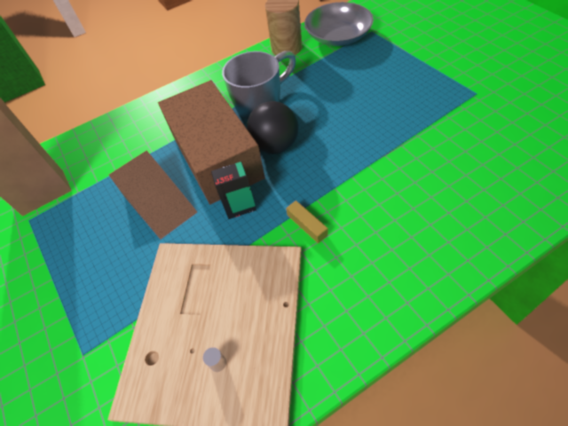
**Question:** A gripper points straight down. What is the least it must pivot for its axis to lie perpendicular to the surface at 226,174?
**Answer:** 0°.

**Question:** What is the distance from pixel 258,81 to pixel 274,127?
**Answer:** 16 centimeters.

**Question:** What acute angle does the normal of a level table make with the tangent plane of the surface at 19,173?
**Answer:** 0°.

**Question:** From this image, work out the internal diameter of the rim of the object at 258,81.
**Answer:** 8 centimeters.

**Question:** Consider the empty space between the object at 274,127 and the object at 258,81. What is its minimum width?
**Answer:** 2 centimeters.

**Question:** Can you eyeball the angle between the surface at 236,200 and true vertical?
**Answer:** 0°.

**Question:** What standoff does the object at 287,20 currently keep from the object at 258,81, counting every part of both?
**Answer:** 6 centimeters.

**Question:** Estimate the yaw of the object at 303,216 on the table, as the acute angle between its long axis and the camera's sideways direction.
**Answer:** 50°.

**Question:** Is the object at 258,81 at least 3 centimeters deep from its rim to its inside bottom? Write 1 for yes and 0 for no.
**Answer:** 1

